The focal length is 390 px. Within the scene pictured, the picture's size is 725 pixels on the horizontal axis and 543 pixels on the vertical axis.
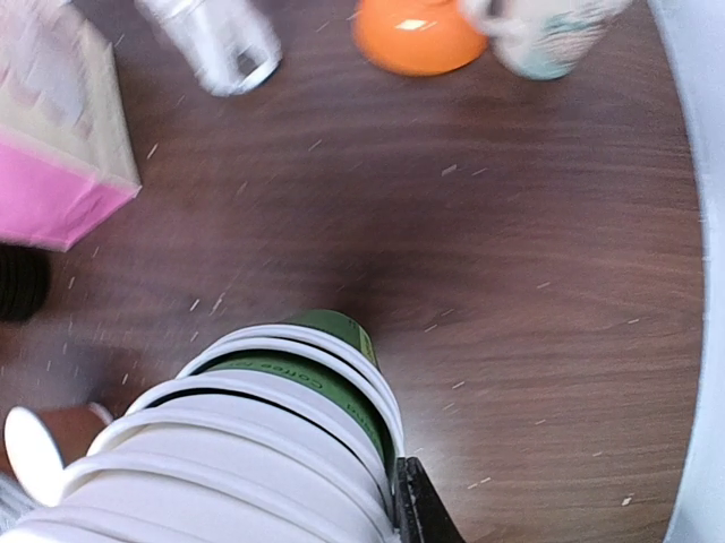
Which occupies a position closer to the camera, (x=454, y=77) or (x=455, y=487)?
(x=455, y=487)

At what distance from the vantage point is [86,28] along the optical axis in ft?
0.902

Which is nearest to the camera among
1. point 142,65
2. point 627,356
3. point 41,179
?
point 41,179

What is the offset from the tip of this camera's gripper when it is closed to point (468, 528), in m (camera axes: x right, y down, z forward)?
(0.082, 0.163, 0.170)

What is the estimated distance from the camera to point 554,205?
0.274 m

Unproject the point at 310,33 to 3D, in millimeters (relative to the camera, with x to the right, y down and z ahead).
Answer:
(-52, -214, 303)

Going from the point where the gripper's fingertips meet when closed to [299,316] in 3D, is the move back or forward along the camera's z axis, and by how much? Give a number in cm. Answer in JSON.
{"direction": "forward", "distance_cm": 17.4}

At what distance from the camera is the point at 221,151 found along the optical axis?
0.302 meters

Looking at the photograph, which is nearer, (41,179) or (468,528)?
(41,179)

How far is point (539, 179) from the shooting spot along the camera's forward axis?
0.906 feet

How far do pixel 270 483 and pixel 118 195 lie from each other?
0.325 m

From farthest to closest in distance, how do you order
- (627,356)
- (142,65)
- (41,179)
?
(142,65), (627,356), (41,179)

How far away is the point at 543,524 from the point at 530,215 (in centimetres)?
26.3

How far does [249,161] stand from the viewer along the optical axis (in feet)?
0.980

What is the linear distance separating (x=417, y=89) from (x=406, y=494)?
0.964 ft

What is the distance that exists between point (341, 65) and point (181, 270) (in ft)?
0.727

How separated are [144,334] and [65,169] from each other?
158mm

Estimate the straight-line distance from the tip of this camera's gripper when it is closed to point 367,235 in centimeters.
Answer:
20.9

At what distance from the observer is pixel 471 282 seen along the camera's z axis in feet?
0.907

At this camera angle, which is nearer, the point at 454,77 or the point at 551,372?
the point at 551,372

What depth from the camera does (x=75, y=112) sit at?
233 mm

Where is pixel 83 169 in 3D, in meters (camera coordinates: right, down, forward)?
(-0.217, -0.075, 0.230)

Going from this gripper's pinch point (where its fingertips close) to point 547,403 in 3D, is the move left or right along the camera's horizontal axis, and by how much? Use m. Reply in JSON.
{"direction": "right", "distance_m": 0.138}

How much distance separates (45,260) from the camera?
1.038 feet

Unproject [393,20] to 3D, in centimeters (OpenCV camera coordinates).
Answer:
(2.0, -19.2, 25.6)

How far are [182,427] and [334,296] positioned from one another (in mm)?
211

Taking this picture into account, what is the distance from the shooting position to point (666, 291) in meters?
0.259
